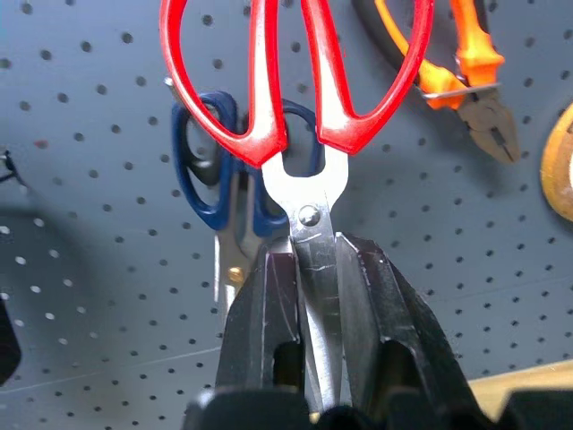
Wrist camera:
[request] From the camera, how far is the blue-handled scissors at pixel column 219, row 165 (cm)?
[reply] 19.5 centimetres
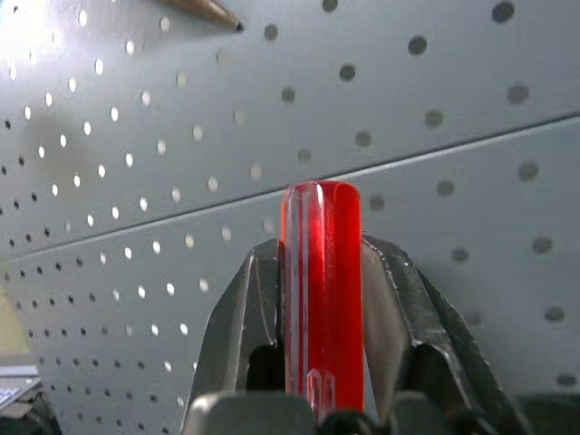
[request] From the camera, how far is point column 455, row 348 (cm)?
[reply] 6.1 centimetres
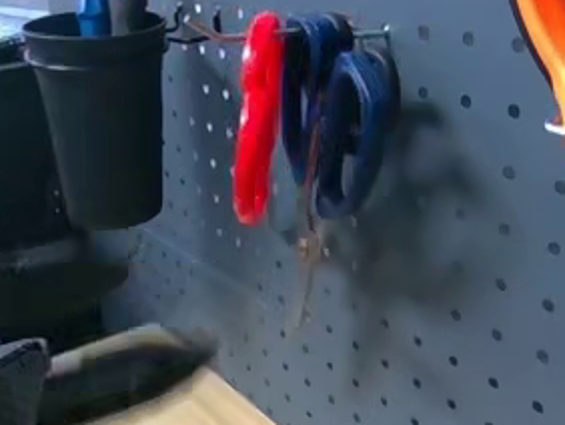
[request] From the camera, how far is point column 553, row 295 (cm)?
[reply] 30.0 centimetres
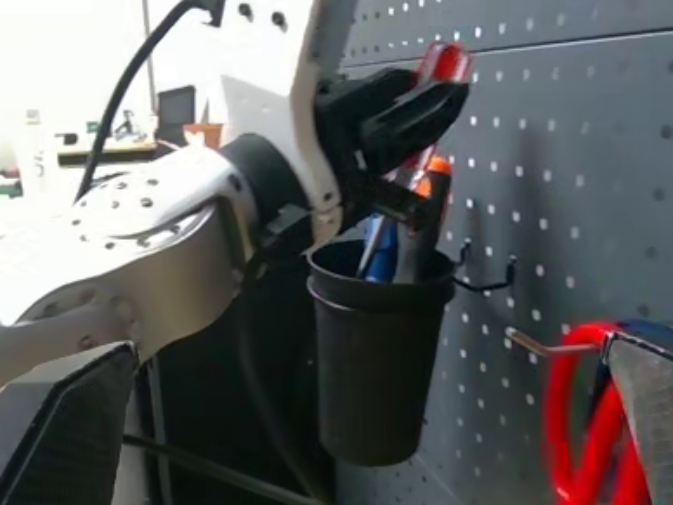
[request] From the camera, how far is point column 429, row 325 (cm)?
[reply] 35.9 centimetres
